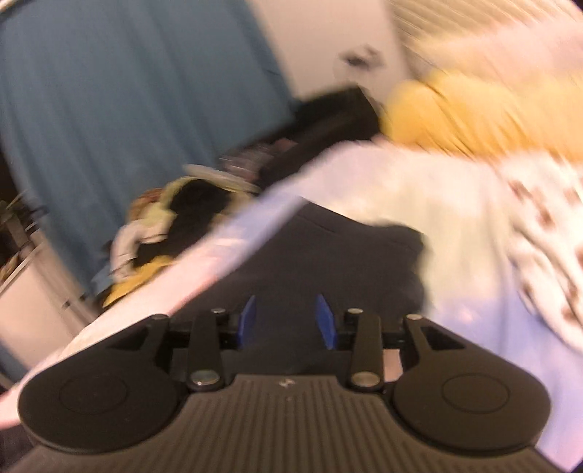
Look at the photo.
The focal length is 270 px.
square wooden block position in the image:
no square wooden block in this image
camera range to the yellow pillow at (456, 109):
0.49 m
